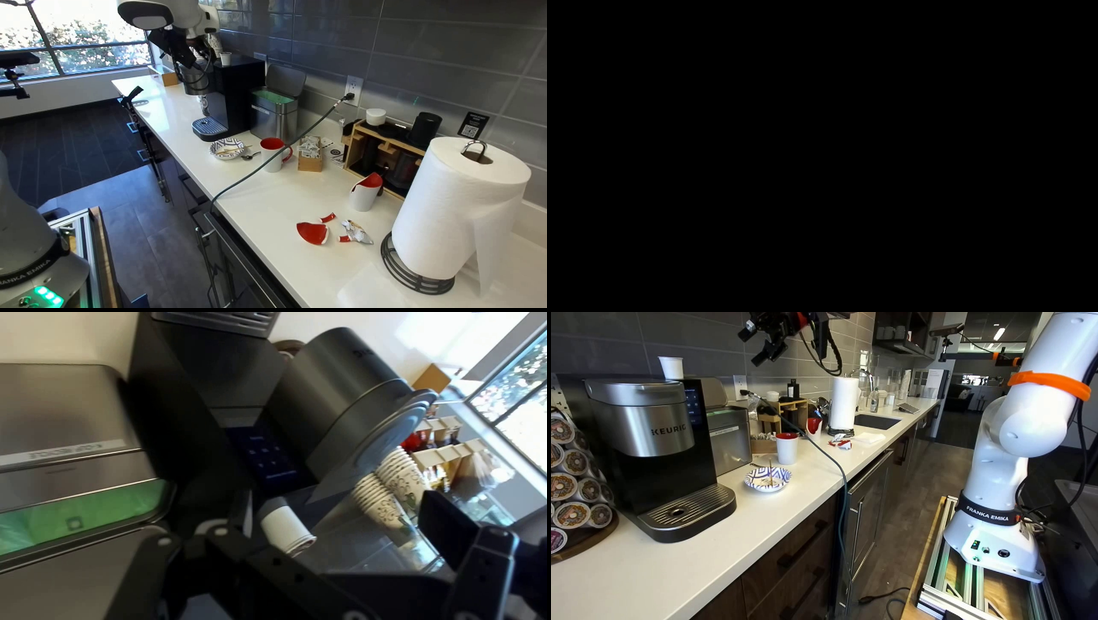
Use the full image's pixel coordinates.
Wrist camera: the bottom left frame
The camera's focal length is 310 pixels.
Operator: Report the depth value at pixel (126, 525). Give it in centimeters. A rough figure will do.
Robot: 44 centimeters
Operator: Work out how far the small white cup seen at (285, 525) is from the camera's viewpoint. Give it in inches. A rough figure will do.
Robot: 13 inches
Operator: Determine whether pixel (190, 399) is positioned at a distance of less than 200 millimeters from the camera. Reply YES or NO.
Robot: NO
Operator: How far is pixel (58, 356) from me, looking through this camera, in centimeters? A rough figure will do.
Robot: 41 centimeters
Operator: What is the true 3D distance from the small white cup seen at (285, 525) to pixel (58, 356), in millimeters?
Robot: 373 millimeters
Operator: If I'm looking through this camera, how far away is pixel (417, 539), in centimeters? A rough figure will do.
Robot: 93 centimeters
